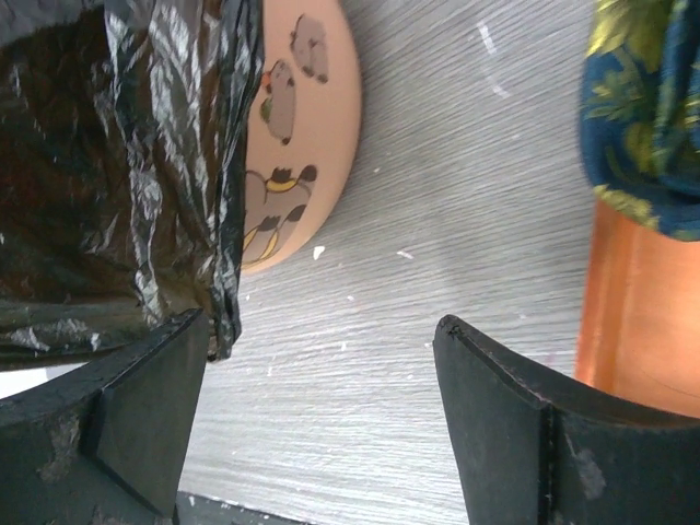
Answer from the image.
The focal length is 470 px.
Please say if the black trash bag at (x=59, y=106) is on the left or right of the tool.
Left.
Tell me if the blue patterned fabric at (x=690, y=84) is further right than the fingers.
Yes.
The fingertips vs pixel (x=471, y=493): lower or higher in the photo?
Higher.
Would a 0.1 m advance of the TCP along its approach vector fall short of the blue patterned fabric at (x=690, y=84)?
No.
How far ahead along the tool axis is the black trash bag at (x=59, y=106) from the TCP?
3.4 cm.
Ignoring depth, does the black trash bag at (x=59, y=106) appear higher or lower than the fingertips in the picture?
Higher.
